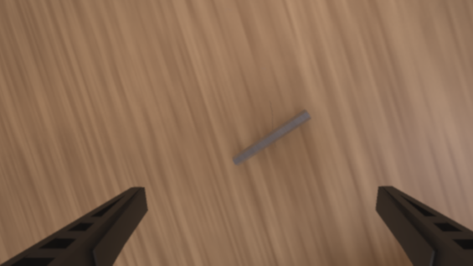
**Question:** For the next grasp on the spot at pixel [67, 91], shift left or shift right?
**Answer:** left

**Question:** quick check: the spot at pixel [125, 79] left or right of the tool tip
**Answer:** left

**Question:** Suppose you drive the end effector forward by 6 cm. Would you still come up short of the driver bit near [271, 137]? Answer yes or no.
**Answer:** no

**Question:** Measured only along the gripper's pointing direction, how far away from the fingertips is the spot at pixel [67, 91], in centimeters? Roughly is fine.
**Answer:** 8 cm

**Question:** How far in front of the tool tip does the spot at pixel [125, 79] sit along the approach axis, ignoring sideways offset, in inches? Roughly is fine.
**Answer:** 3 in

